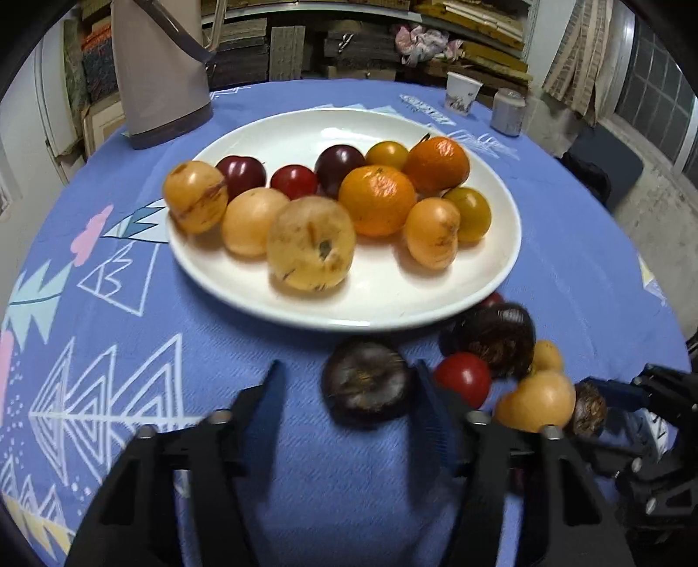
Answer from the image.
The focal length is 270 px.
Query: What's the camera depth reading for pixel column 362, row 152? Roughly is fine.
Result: 237 mm
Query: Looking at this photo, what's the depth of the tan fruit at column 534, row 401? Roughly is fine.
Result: 86 mm
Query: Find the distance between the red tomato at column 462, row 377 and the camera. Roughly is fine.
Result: 102 mm
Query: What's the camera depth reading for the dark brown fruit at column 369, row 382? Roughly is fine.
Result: 105 mm
